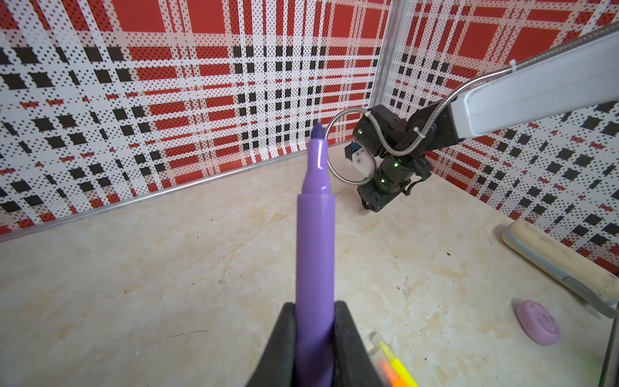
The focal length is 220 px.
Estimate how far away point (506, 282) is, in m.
0.41
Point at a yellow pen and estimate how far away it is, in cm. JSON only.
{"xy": [377, 339], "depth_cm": 32.3}
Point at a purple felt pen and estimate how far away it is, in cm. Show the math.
Location: (314, 200)
Edges: (296, 254), (334, 255)
Span in pixels = √((334 - 296)² + (255 - 254)²) = 38 px
Actual span ≈ 1.3 cm
Distance from the camera = focal length · actual span / span in pixels = 220 · 1.3 / 38 = 7.5 cm
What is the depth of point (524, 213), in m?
0.58
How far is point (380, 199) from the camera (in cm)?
43.8
